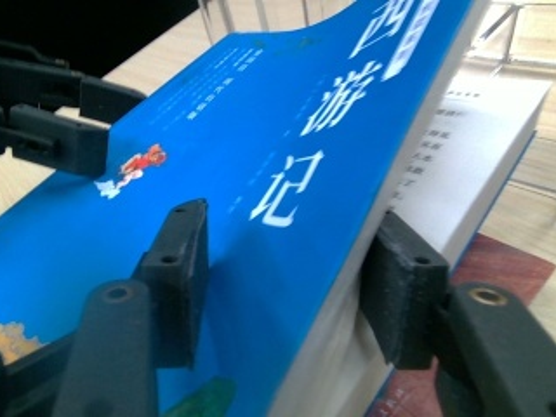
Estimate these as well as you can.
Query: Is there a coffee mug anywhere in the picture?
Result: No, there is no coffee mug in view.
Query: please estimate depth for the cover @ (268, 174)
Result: 129 millimetres
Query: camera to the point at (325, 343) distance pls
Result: 82 millimetres
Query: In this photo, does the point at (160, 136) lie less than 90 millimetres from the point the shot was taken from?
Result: no
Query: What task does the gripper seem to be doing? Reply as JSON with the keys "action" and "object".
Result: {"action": "gripping", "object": "book"}
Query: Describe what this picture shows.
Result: Black gripper fingers are around a thick blue paperback with white Chinese characters on its cover, with printed pages, a reddish-brown flat item and a light wooden surface behind it.
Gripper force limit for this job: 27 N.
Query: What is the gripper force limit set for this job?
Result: 27 N
